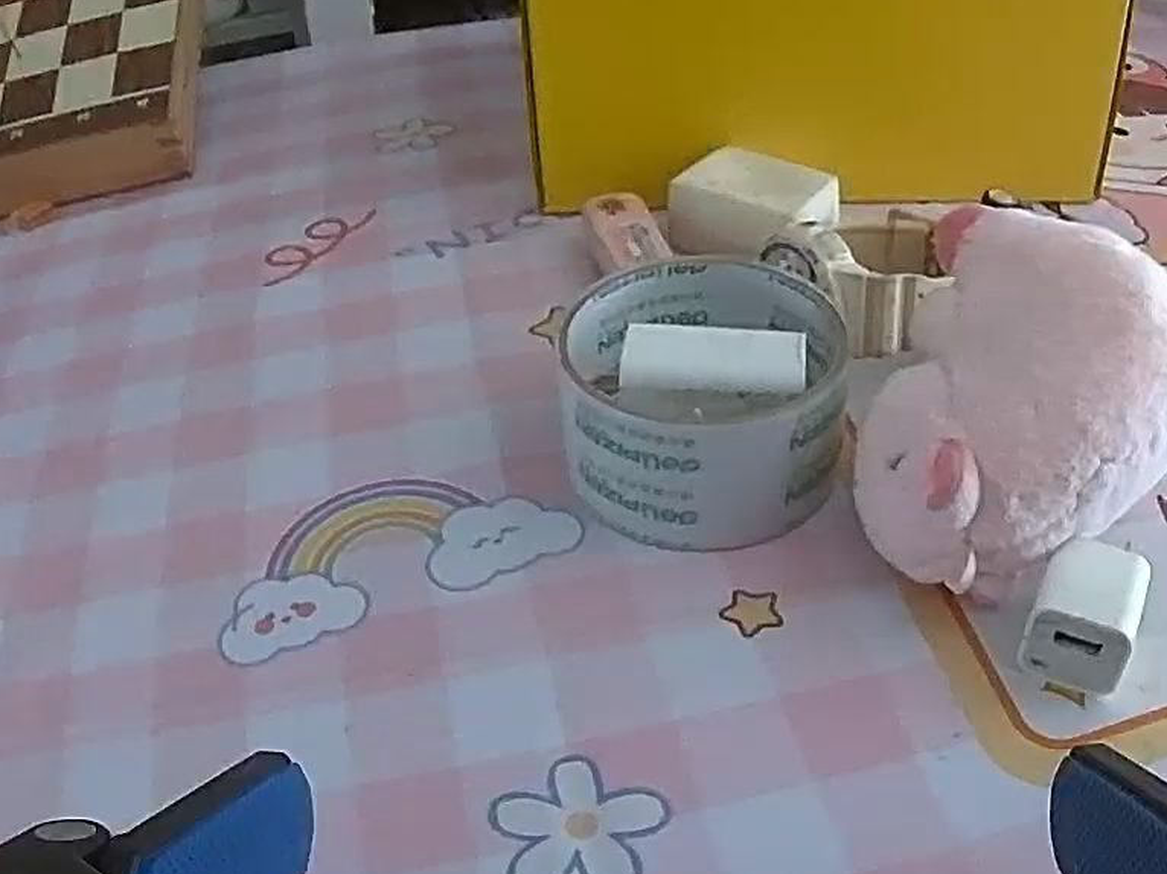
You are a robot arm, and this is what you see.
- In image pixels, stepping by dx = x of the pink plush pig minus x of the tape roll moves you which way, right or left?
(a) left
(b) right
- (b)
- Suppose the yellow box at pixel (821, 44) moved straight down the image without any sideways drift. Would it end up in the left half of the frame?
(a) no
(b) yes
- (a)
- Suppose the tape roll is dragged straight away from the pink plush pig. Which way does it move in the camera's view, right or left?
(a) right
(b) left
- (b)
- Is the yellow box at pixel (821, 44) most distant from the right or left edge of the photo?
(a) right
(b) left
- (b)
